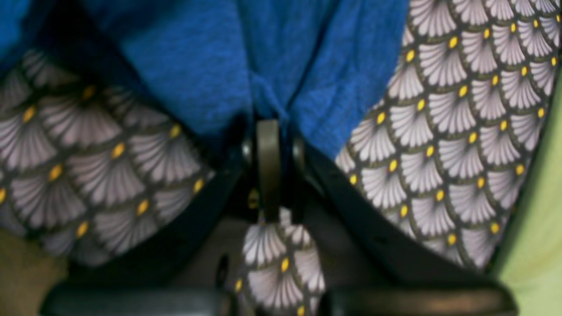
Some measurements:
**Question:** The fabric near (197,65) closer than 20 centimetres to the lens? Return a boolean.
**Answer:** true

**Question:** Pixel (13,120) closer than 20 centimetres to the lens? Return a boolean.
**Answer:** true

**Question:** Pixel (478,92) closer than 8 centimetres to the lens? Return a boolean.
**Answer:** false

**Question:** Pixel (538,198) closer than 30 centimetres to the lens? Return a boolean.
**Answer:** true

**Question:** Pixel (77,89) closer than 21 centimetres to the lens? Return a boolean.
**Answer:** true

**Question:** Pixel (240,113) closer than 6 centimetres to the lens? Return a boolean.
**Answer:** false

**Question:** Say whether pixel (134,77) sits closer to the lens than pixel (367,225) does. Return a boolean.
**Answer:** false

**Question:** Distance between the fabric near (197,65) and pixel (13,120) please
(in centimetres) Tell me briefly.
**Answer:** Around 8.5 centimetres.

